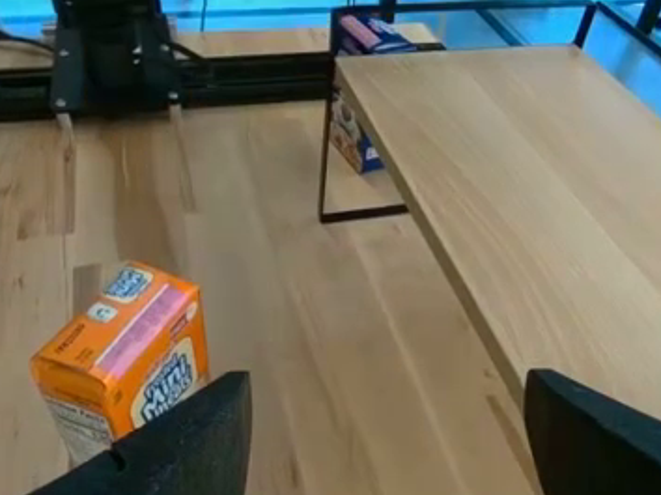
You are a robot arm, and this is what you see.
The off-center distance of the shelf plank seen at (607, 234) from the gripper centerline is 0.128 metres right.
The camera is separated from the shelf plank seen at (607, 234) by 0.310 metres.
